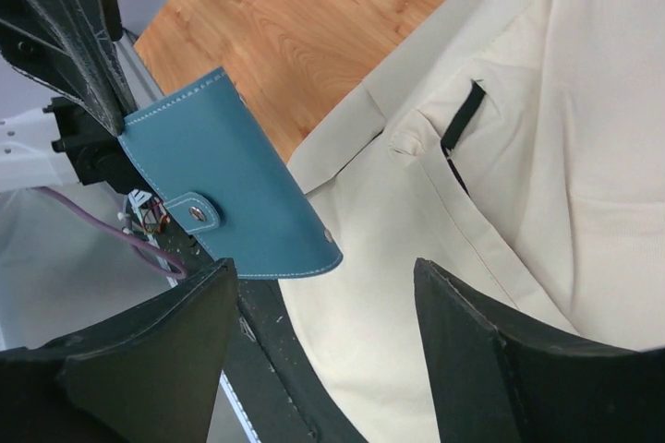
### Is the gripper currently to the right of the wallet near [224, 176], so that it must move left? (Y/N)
Y

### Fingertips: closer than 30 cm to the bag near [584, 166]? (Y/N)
Y

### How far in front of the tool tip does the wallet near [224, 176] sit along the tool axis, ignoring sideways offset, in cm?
4.3 cm

